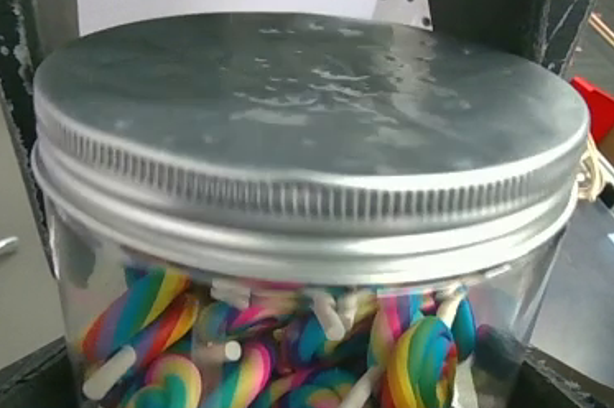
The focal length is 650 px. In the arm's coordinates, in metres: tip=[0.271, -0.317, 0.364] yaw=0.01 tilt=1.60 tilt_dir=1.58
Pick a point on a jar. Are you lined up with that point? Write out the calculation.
Jar: pixel (310, 211)
Spot straight below the gripper: (284, 345)
Offset right in the image ~ -0.015 m (measured in the arm's xy plane; from this camera angle, the point appears right of the landing spot)
Offset up in the image ~ -0.035 m (measured in the arm's xy plane; from this camera angle, the point appears above the landing spot)
Image right, in the arm's axes = (cos(yaw), sin(yaw)) = (cos(0.01), sin(0.01)) = (1.000, 0.010)
Image up, in the arm's axes = (-sin(yaw), cos(yaw)) = (-0.010, 1.000)
Move = offset right * image right + offset up * image up = -0.015 * (1.000, 0.010) + (-0.035) * (-0.010, 1.000) = (-0.015, -0.035) m
New position = tip + move = (0.271, -0.317) + (-0.015, -0.035) = (0.256, -0.352) m
Distance to move = sqrt((-0.015)**2 + (-0.035)**2) = 0.038 m
Lined up (within 0.02 m)? 0.038 >= 0.02, so no
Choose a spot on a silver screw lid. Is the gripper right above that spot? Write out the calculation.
Silver screw lid: pixel (251, 145)
Spot straight below the gripper: (284, 345)
Offset right in the image ~ -0.022 m
Offset up in the image ~ -0.026 m (measured in the arm's xy plane; from this camera angle, the point appears above the landing spot)
Image right, in the arm's axes = (cos(yaw), sin(yaw)) = (cos(0.01), sin(0.01)) = (1.000, 0.010)
Image up, in the arm's axes = (-sin(yaw), cos(yaw)) = (-0.010, 1.000)
Move = offset right * image right + offset up * image up = -0.022 * (1.000, 0.010) + (-0.026) * (-0.010, 1.000) = (-0.022, -0.026) m
New position = tip + move = (0.271, -0.317) + (-0.022, -0.026) = (0.249, -0.343) m
Distance to move = sqrt((-0.022)**2 + (-0.026)**2) = 0.034 m
Lined up (within 0.02 m)? 0.034 >= 0.02, so no
